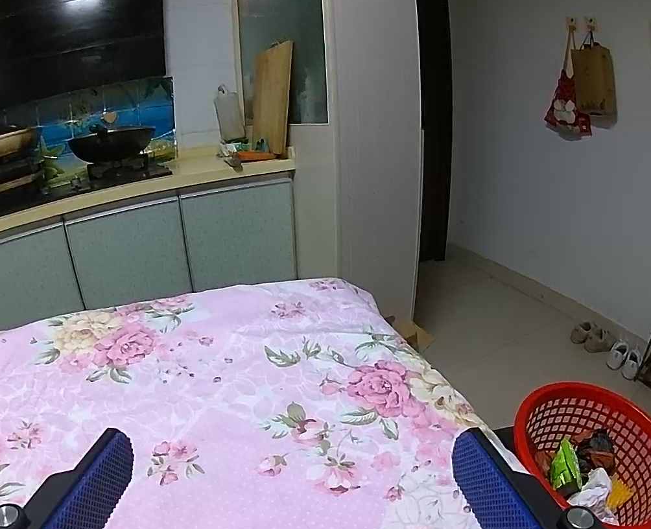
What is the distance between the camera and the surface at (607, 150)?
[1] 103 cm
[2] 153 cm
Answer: 2
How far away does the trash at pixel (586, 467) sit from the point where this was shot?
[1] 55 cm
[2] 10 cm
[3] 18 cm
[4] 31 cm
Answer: 4
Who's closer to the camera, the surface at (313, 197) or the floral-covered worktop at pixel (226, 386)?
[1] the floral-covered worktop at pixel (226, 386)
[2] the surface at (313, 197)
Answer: 1
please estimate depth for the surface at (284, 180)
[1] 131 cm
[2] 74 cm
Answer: 1
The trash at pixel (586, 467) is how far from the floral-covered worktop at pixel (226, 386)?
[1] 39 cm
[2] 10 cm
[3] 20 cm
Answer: 1
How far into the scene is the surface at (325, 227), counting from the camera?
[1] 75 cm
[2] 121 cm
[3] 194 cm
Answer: 2
